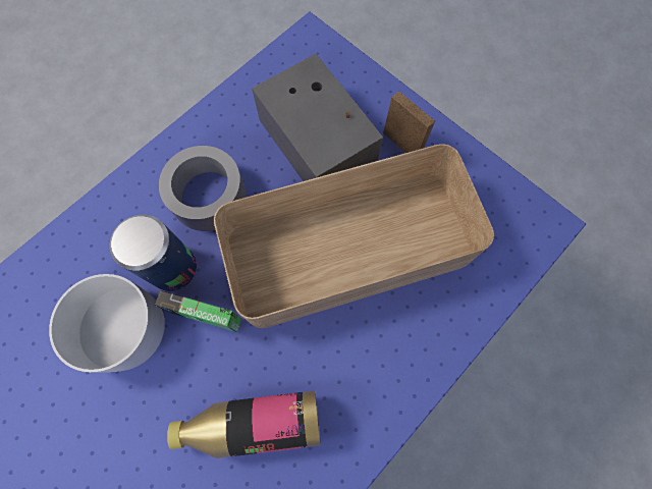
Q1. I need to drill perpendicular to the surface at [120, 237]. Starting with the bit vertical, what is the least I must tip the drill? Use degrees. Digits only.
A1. 0

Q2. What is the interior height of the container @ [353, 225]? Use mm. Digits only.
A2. 84

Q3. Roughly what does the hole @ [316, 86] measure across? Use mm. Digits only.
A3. 15

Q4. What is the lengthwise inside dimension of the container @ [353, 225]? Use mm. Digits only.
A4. 319

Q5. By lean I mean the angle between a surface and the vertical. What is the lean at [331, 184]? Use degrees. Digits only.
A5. 0

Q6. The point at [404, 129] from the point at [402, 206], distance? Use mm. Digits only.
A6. 107

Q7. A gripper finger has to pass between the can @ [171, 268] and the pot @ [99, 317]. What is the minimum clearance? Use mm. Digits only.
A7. 10

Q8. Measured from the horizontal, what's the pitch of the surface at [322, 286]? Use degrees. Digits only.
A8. 0

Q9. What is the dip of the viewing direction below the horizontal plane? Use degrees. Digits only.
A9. 72

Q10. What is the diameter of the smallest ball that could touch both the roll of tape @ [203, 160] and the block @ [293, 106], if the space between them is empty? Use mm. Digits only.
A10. 73

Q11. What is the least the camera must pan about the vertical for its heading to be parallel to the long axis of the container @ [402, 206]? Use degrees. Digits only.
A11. 72

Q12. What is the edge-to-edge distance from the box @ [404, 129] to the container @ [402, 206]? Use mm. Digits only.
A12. 25

